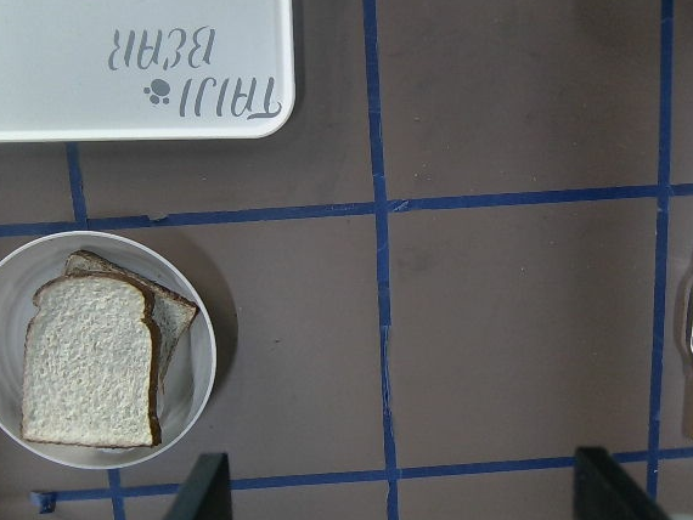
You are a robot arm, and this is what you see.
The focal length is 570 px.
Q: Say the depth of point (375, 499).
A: 20.0 inches
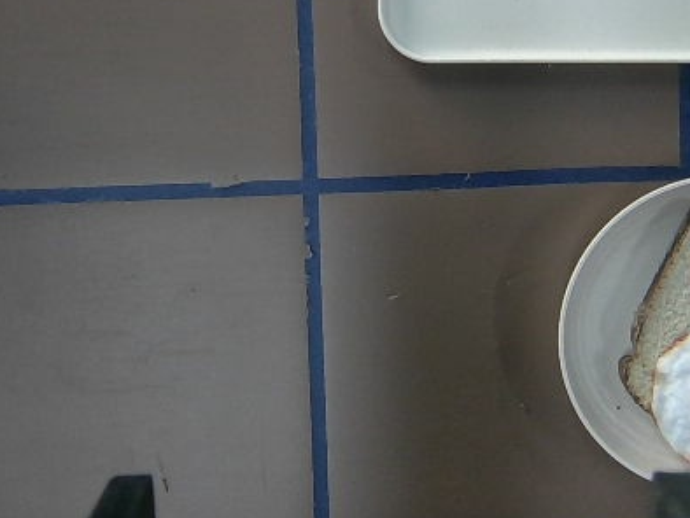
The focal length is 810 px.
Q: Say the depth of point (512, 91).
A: 20.1 inches
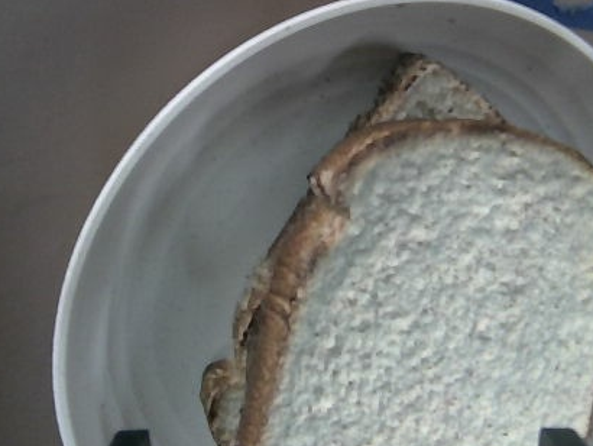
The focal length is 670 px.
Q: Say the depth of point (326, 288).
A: 6.8 inches
